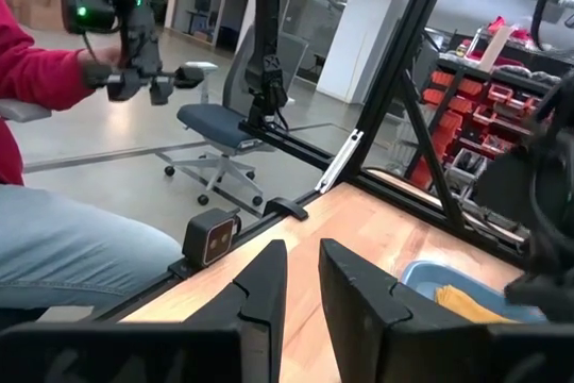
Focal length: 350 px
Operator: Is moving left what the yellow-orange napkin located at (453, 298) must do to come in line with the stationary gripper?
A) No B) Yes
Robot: B) Yes
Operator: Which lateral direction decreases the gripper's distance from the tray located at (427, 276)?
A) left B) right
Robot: B) right
